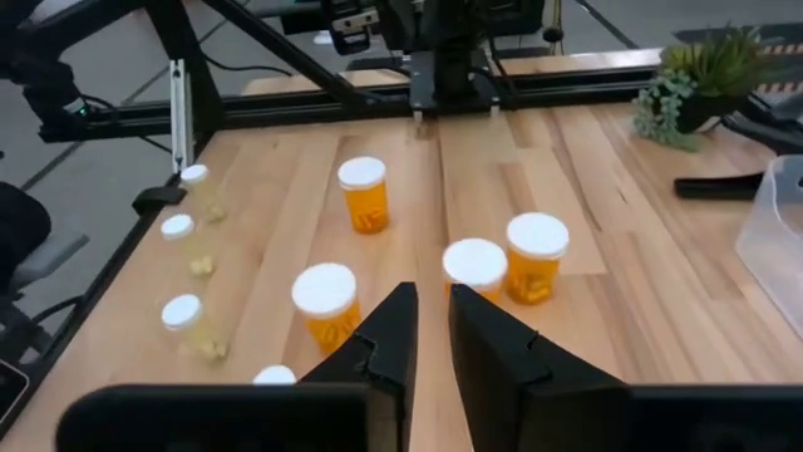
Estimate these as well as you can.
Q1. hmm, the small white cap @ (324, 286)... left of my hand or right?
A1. left

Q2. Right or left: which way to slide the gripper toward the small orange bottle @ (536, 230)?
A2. right

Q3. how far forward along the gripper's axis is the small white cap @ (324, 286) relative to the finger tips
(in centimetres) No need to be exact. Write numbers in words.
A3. fifteen centimetres

